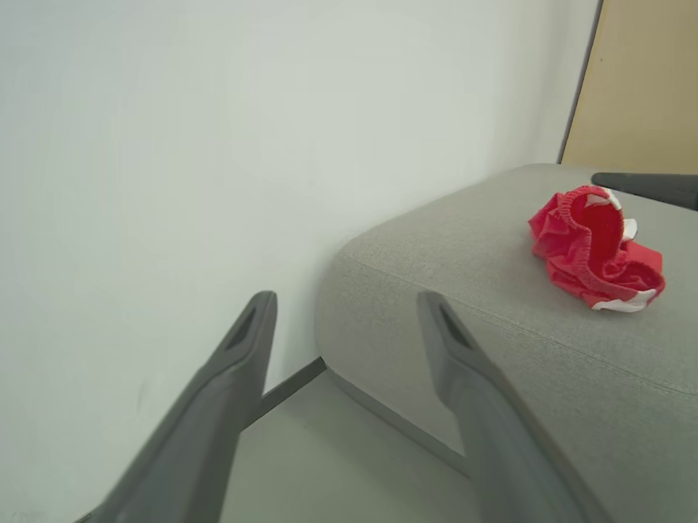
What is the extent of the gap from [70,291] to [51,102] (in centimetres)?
17.9

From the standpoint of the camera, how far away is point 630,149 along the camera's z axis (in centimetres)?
126.4

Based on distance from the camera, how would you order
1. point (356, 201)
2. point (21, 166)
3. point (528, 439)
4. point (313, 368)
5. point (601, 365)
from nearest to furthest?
point (528, 439) < point (21, 166) < point (601, 365) < point (356, 201) < point (313, 368)

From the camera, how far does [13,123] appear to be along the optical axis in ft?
0.894

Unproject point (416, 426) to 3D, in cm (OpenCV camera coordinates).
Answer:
(9.7, 23.6, 51.1)

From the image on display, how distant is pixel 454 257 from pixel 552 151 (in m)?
1.214

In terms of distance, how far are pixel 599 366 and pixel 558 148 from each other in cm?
138.6

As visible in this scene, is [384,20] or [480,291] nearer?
[480,291]

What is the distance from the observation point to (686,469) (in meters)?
0.314

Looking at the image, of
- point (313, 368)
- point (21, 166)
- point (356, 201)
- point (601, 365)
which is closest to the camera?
point (21, 166)

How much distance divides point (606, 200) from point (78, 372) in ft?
1.927

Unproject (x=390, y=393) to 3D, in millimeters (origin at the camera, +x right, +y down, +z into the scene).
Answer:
(62, 194, 524)

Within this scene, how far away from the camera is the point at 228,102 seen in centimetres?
40.0

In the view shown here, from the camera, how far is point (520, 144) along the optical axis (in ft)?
3.621

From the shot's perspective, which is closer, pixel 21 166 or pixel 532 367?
pixel 21 166

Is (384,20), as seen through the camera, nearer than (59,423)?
No

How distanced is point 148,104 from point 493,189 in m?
0.716

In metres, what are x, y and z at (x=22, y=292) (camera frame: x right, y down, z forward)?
(-0.300, 0.029, 0.320)

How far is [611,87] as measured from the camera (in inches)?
49.80

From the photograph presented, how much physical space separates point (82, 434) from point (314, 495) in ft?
1.047

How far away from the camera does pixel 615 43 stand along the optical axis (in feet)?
3.966

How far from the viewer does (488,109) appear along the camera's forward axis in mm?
866

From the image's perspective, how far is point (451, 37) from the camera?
657mm
